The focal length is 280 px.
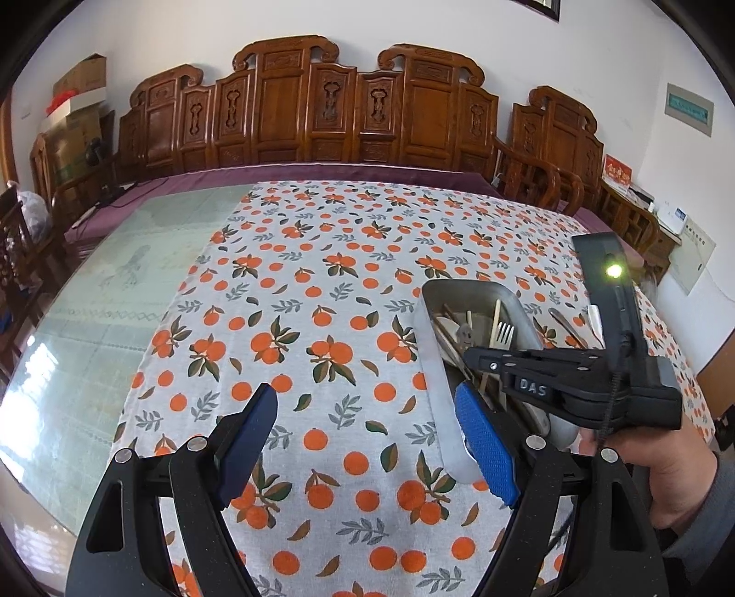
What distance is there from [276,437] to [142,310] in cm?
28.0

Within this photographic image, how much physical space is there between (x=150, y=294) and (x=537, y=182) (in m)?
1.183

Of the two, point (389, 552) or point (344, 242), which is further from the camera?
point (344, 242)

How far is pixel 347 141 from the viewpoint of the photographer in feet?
3.732

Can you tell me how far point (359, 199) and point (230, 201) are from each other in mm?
298

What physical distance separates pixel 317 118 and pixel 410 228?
3.242ft

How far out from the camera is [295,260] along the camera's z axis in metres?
0.408

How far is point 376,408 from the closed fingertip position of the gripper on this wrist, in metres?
0.136

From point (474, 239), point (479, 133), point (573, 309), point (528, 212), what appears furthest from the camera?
point (479, 133)

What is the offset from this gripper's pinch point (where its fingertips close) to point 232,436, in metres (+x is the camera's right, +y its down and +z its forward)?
(-0.044, 0.006, -0.051)

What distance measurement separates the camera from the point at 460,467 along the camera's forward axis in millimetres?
189

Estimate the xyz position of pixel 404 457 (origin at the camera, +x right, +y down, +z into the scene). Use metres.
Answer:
(0.032, 0.125, 0.221)

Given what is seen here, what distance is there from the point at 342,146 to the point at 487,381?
1.253 metres

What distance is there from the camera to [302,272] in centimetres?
38.8

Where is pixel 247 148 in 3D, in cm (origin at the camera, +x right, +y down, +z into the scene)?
(-58.0, -79.7, 111.8)

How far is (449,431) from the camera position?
8.18 inches

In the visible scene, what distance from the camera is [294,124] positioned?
1080mm

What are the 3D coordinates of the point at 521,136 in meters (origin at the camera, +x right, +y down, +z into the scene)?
(0.817, -0.930, 1.116)

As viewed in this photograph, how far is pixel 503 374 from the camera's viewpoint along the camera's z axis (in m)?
0.170

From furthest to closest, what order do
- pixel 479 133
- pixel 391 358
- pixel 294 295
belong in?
pixel 479 133, pixel 294 295, pixel 391 358

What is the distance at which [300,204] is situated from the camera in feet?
1.814

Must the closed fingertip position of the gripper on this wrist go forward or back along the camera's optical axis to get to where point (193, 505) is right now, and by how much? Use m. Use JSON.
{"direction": "back", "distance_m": 0.082}

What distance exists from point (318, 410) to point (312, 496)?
8.1cm

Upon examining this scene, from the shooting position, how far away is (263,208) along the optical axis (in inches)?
21.09

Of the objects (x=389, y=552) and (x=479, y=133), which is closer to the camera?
(x=389, y=552)

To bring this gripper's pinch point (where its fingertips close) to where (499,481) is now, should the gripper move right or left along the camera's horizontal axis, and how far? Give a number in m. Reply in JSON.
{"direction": "right", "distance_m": 0.042}
